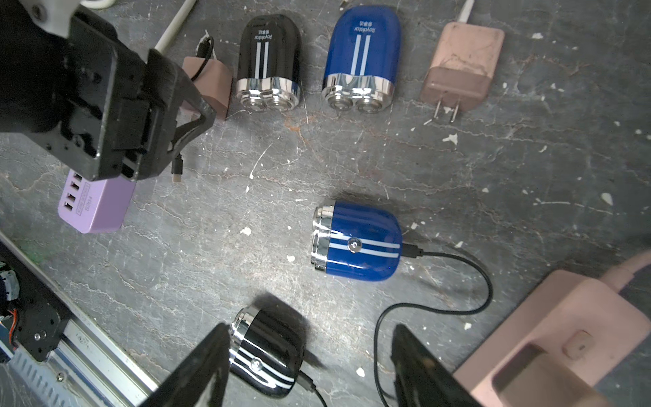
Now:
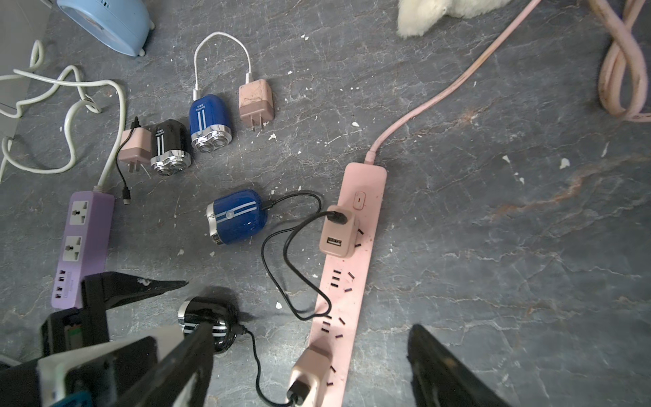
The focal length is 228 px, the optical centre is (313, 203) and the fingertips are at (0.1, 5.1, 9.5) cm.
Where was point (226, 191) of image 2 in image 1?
[341, 185]
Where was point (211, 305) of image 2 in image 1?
[280, 339]
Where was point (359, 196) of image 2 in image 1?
[584, 342]
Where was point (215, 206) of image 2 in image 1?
[334, 219]
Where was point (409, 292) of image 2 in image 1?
out of view
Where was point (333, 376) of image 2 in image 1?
out of view
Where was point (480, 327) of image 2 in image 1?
out of view
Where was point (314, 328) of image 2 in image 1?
out of view
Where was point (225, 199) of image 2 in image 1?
[351, 214]
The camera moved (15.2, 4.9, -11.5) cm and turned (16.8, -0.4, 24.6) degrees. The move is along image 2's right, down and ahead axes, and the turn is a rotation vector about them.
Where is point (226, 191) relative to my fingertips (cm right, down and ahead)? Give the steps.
Match in image 1: (341, 185)
Lens distortion: small
Corrected for the turn = (341, 185) rotated by (-16.8, 0.4, -24.6) degrees = (347, 240)
Disparity in x = 347 − 226 = 121 px
Pixels from centre = 347 − 313 = 34 px
Depth = (focal length × move right − pixels from centre × move ahead) / disparity = (228 × 15.2 − 34 × (-11.5)) / 121 = (3465.6 − (-391)) / 121 = 3856.6 / 121 = 31.9 cm
Right of the camera = (x − centre x) × depth / focal length = (226 − 313) × 31.9 / 228 = -12.2 cm
Down from the camera = (y − centre y) × depth / focal length = (191 − 203) × 31.9 / 228 = -1.7 cm
From the fingertips = (right, down, depth) − fingertips = (-12.2, -1.7, 31.9) − (0.1, 5.1, 9.5) = (-12.3, -6.8, 22.4) cm
Between the fingers? no
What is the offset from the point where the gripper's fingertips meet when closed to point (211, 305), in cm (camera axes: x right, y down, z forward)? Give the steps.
Match in image 1: (280, 339)
Lens distortion: small
Corrected for the turn = (280, 339) rotated by (-16.8, 0.4, -24.6) degrees = (366, 453)
Disparity in x = 366 − 211 = 155 px
Pixels from centre = 366 − 313 = 53 px
Depth = (focal length × move right − pixels from centre × move ahead) / disparity = (228 × 15.2 − 53 × (-11.5)) / 155 = (3465.6 − (-609.5)) / 155 = 4075.1 / 155 = 26.3 cm
Right of the camera ≈ -11.8 cm
Down from the camera ≈ 11.0 cm
From the fingertips = (right, down, depth) − fingertips = (-11.8, 11.0, 26.3) − (0.1, 5.1, 9.5) = (-11.9, 5.9, 16.8) cm
Between the fingers? no
